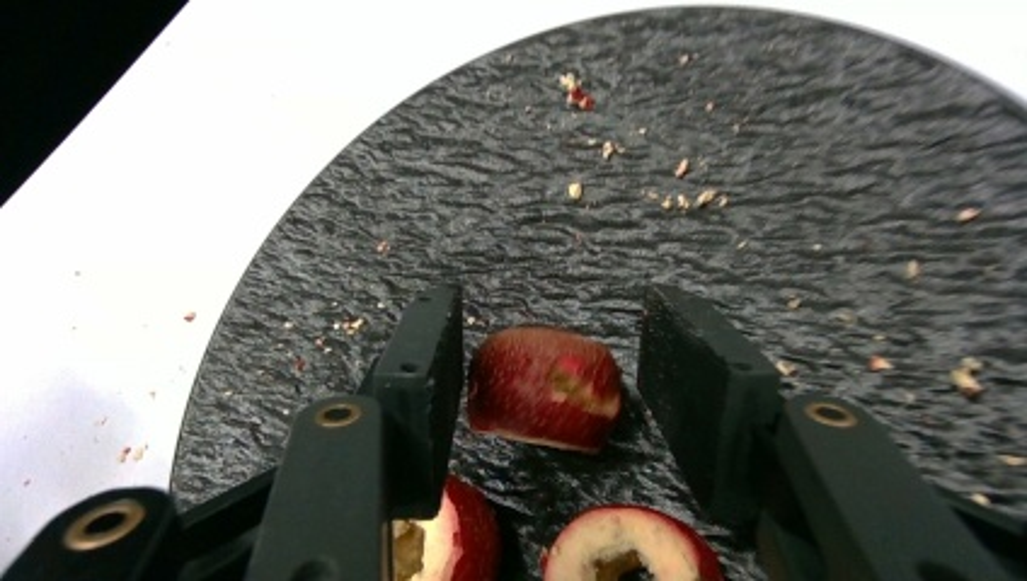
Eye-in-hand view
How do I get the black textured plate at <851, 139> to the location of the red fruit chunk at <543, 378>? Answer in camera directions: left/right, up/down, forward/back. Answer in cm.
6.6 to the left / 4.6 down / 2.5 back
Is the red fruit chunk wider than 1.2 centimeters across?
yep
